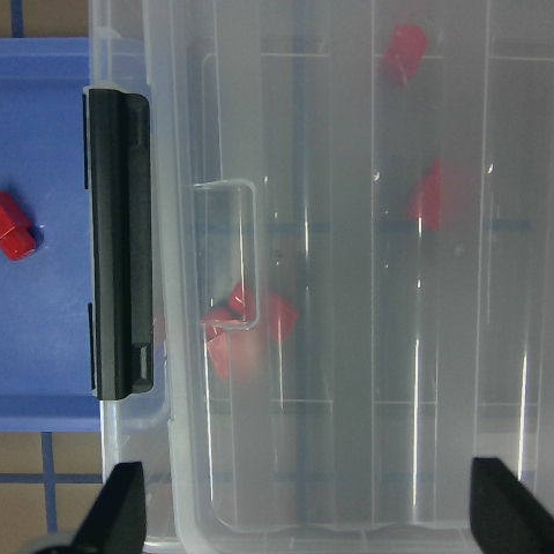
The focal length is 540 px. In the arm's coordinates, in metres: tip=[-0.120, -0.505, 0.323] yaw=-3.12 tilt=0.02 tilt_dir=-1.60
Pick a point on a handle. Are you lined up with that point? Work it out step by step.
Handle: at (120, 241)
Where the gripper would land: (279, 308)
Gap right in the picture ≈ -0.093 m
Gap up in the picture ≈ 0.066 m
Picture right, in the arm's axes = (cos(yaw), sin(yaw)) = (cos(-3.12), sin(-3.12)) = (-1.000, -0.022)
Picture up, in the arm's axes = (-sin(yaw), cos(yaw)) = (0.022, -1.000)
Move = gap right · picture right + gap up · picture up = -0.093 · (-1.000, -0.022) + 0.066 · (0.022, -1.000) = (0.094, -0.064) m
Goal = tip + move = (-0.120, -0.505) + (0.094, -0.064) = (-0.026, -0.569) m
Length of the move = √(0.094² + (-0.064)²) = 0.114 m
Lined up (within 0.02 m)? 0.114 ≥ 0.02, so no
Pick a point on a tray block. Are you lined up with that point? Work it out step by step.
Tray block: at (1, 225)
Where the gripper would land: (279, 308)
Gap right in the picture ≈ -0.229 m
Gap up in the picture ≈ 0.078 m
Picture right, in the arm's axes = (cos(yaw), sin(yaw)) = (cos(-3.12), sin(-3.12)) = (-1.000, -0.022)
Picture up, in the arm's axes = (-sin(yaw), cos(yaw)) = (0.022, -1.000)
Move = gap right · picture right + gap up · picture up = -0.229 · (-1.000, -0.022) + 0.078 · (0.022, -1.000) = (0.231, -0.073) m
Goal = tip + move = (-0.120, -0.505) + (0.231, -0.073) = (0.111, -0.578) m
Length of the move = √(0.231² + (-0.073)²) = 0.242 m
Lined up (within 0.02 m)? 0.242 ≥ 0.02, so no
